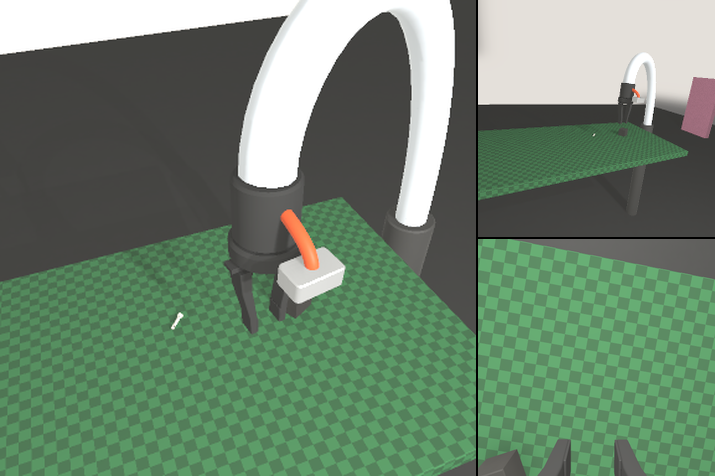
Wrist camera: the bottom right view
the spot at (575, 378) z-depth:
24.3 centimeters
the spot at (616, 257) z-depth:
99.0 centimeters
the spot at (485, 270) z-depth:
23.0 centimeters
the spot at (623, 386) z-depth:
24.6 centimeters
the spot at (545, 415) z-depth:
24.4 centimeters
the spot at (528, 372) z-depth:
24.0 centimeters
